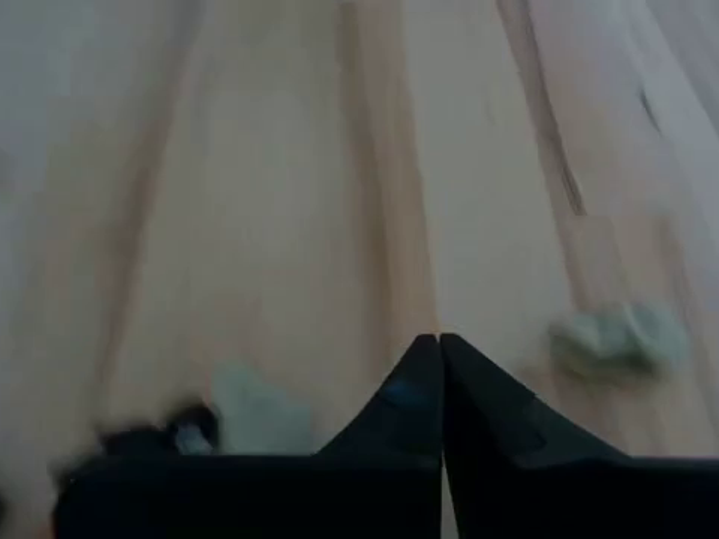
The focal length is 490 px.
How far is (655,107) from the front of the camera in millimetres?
185

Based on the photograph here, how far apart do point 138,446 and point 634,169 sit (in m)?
0.176

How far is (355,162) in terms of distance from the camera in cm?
17.7

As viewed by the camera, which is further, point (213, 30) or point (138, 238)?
point (213, 30)

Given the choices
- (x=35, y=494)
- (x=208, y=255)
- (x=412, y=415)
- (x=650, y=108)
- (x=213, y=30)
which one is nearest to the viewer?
(x=412, y=415)

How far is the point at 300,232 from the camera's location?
162mm

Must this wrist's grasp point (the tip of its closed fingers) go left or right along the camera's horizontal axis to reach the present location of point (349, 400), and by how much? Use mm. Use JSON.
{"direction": "left", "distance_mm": 19}

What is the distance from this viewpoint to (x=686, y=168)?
16.9 cm

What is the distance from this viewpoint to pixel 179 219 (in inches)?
6.58

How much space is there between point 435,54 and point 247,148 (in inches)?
3.53

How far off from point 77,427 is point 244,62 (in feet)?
0.497

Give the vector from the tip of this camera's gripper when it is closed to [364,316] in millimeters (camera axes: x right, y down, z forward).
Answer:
(-14, -5, 38)

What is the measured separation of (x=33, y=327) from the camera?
14.9 cm

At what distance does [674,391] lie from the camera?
0.130 meters

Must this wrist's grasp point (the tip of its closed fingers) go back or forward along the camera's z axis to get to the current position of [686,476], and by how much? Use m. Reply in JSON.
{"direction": "back", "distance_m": 0.075}

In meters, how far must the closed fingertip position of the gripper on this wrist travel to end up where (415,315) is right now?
0.037

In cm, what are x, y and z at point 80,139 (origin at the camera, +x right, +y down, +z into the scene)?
(-10.5, -4.9, 18.8)

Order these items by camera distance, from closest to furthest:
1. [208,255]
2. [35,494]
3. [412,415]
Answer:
1. [412,415]
2. [35,494]
3. [208,255]

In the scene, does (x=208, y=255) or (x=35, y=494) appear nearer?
(x=35, y=494)

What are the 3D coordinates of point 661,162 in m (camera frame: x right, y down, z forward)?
(0.109, -0.039, 0.171)

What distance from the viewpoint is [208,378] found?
0.138m

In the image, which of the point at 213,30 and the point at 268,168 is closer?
the point at 268,168

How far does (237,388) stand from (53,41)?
7.60 inches

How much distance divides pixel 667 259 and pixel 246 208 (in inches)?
5.48

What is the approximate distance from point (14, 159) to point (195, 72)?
0.075 metres

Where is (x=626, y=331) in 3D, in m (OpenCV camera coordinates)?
(0.069, 0.016, 0.121)

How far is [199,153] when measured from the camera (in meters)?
0.182
